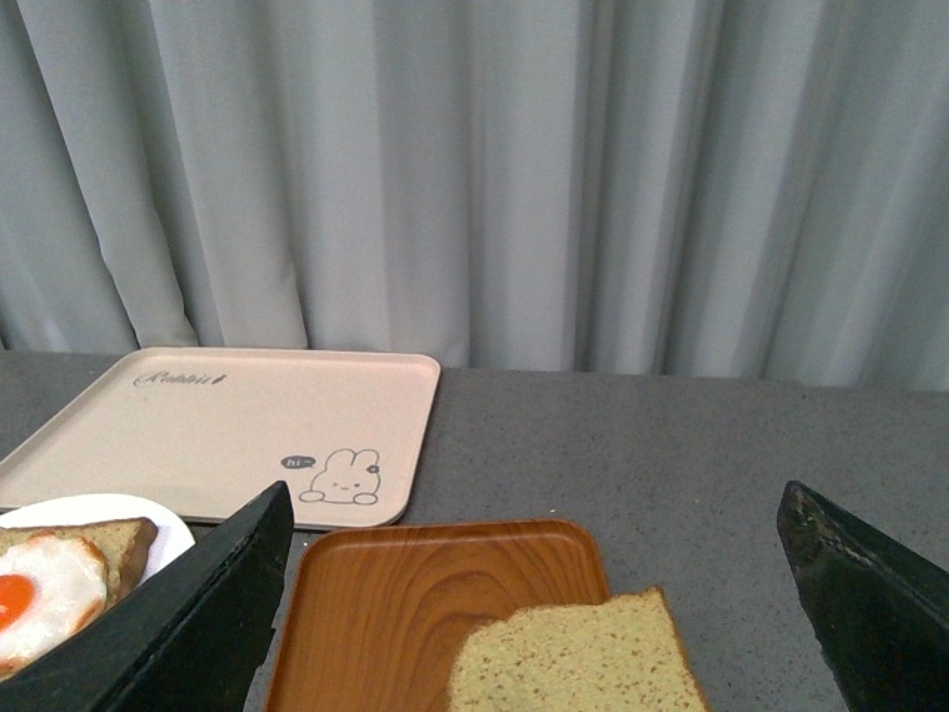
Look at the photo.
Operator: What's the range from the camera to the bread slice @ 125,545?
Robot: about 15.6 inches
